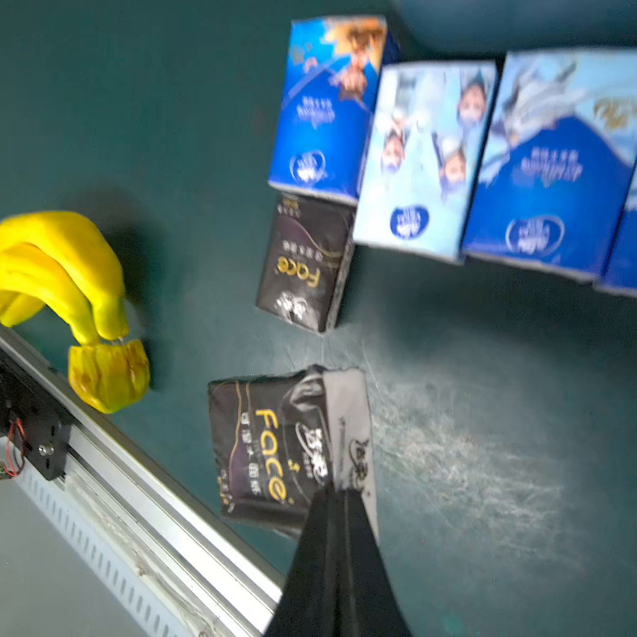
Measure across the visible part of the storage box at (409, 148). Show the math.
Actual size ≈ 5.0 cm
Endpoints: (370, 141), (476, 162)
Size in the image = sqrt((476 - 370)^2 + (162 - 141)^2) = 108 px
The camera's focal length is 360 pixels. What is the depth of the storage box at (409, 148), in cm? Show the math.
Distance from the camera = focal length * actual size / size in the image = 360 * 5.0 / 108 = 16.7 cm
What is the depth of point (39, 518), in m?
0.37
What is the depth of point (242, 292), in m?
0.24
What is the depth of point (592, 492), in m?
0.16
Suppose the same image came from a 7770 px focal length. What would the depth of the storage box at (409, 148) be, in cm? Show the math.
Distance from the camera = focal length * actual size / size in the image = 7770 * 5.0 / 108 = 359.7 cm
